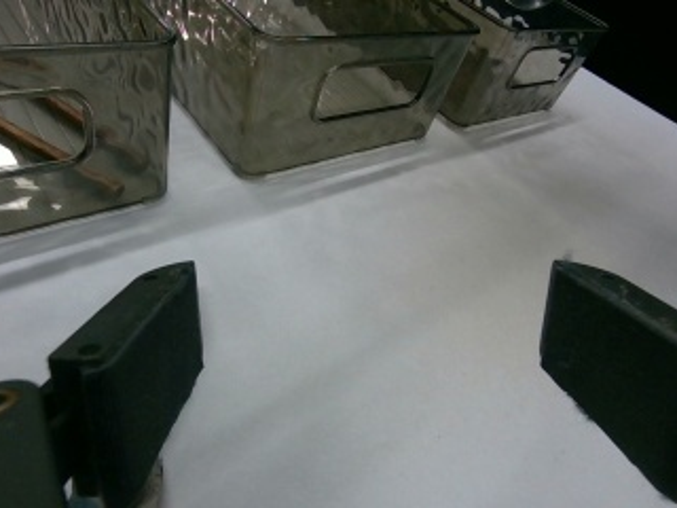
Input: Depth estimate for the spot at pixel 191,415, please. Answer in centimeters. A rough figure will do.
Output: ~15 cm
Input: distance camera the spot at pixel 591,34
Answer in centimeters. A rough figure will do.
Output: ~36 cm
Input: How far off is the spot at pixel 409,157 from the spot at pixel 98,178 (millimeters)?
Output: ~189 mm
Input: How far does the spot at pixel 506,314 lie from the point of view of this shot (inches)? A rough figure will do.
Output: ~9 in
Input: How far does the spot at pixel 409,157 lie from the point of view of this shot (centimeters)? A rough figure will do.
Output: ~30 cm
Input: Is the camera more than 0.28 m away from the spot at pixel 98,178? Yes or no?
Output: no
